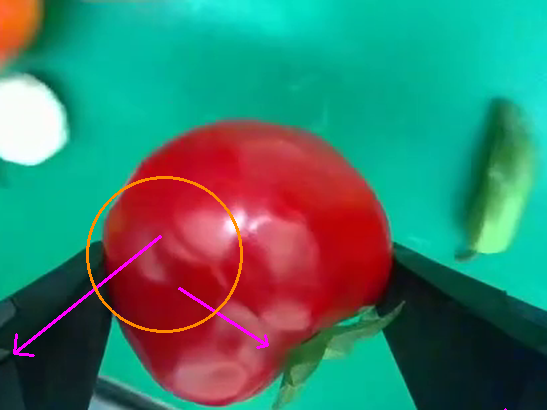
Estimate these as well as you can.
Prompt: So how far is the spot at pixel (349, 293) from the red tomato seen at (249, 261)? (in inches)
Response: The distance is about 0.9 in.

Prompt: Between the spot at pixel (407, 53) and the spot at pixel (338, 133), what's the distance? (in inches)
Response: approx 1.5 in

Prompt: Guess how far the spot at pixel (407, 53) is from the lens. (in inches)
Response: The depth is 6.2 in.

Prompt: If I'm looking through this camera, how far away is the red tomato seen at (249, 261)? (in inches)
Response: I'd estimate 3.1 in.

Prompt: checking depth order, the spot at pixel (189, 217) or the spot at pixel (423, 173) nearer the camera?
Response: The closer one is the spot at pixel (189, 217).

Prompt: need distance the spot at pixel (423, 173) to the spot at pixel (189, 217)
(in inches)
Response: roughly 4.8 in

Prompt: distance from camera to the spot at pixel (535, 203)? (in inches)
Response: 7.1 in.

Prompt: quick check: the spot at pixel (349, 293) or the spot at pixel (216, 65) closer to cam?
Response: The spot at pixel (349, 293), by the look of it.

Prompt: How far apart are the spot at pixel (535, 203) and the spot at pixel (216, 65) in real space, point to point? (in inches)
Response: roughly 5.2 in

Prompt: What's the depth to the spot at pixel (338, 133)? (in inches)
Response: 6.9 in or so.

